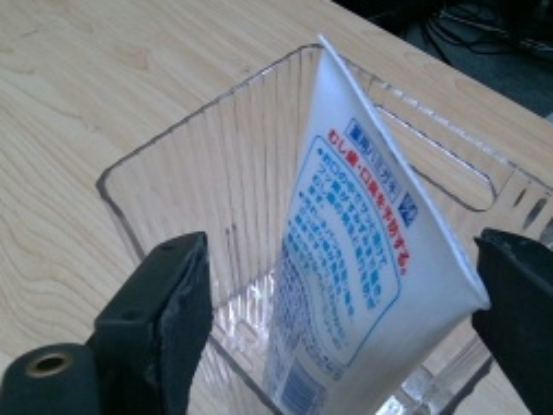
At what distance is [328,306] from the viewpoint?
103 mm

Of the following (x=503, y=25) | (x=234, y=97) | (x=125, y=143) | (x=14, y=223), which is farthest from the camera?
(x=503, y=25)

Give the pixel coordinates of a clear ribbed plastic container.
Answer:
(195, 175)

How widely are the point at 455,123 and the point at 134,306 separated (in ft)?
1.003

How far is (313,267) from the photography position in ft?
0.370

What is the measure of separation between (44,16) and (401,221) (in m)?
0.403

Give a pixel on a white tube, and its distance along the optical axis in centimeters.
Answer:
(357, 263), 9.5 centimeters

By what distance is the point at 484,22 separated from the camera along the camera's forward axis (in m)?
1.653

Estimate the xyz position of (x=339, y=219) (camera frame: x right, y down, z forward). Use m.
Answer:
(0.014, 0.003, 0.103)

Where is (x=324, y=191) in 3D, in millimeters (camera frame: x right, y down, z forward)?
(11, -4, 106)

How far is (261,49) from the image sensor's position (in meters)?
0.377

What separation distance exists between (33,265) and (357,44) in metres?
0.285

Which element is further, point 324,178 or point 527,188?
point 527,188

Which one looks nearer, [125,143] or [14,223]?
[14,223]

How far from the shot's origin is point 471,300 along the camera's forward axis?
55 mm

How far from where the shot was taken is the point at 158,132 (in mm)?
311

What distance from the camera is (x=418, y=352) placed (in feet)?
0.275

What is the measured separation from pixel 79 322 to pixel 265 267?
0.090 m

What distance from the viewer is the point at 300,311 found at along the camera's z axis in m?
0.117
